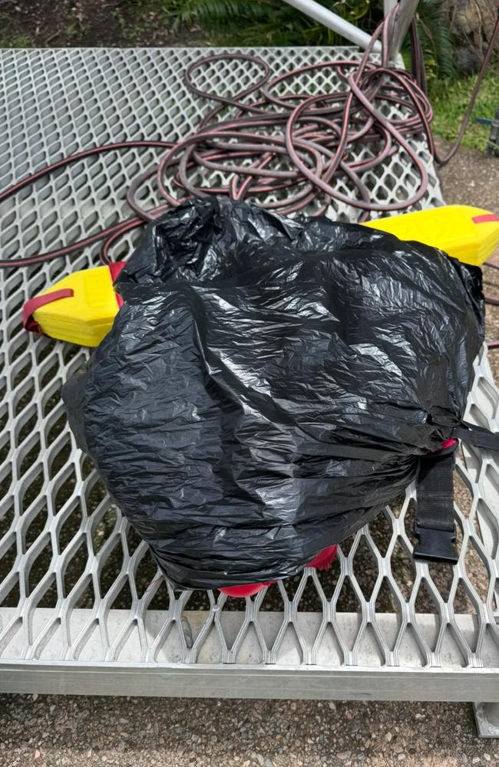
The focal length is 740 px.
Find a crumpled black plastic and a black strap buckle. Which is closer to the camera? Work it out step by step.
Crumpled black plastic: pixel (272, 386), depth ≈ 100.6 cm
Black strap buckle: pixel (435, 508), depth ≈ 111.0 cm
Compare the depths: 100.6 < 111.0
Closer: crumpled black plastic
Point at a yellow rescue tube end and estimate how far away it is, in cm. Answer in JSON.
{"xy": [77, 306], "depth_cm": 131.4}
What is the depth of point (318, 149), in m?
1.678
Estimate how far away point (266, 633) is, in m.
1.055
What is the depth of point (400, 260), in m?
1.140
